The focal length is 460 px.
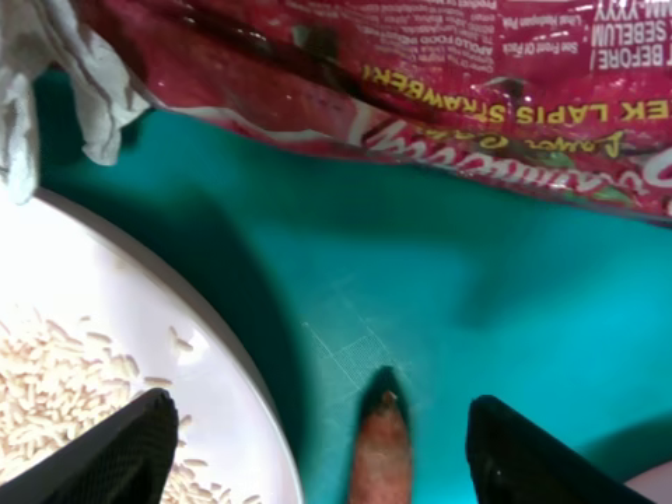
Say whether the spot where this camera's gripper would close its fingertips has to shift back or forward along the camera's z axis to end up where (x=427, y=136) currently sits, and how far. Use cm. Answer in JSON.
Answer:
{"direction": "back", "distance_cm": 2.8}

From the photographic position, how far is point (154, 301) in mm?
111

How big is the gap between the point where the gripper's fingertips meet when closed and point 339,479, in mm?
51

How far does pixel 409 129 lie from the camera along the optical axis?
0.07 m

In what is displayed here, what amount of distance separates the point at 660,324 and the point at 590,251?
0.03 meters

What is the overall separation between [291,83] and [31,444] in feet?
0.42

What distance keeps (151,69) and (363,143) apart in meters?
0.04

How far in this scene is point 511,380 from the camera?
11.8 cm

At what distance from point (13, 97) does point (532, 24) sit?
3.37 inches

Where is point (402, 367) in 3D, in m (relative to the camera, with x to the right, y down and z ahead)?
(0.017, 0.030, 0.119)

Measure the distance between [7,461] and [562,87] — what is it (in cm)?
16.7

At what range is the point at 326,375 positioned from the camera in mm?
121

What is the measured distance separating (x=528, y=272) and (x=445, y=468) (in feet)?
0.21

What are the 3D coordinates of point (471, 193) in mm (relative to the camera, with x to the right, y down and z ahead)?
(30, -13, 103)

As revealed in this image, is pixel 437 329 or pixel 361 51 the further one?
pixel 437 329

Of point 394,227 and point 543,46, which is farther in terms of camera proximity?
point 394,227

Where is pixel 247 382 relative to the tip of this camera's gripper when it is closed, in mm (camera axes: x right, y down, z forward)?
(-18, -2, 15)

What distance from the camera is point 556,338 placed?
114 millimetres

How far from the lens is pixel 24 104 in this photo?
0.06 m

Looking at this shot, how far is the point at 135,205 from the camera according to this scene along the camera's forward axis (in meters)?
0.11

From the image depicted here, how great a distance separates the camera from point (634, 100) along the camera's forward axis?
0.259 ft

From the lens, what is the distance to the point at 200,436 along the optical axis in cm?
12.6

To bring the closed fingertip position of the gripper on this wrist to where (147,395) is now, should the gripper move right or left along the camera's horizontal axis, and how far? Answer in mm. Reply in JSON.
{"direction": "left", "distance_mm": 33}

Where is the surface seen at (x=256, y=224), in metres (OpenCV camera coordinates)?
(-0.019, -0.006, 0.108)
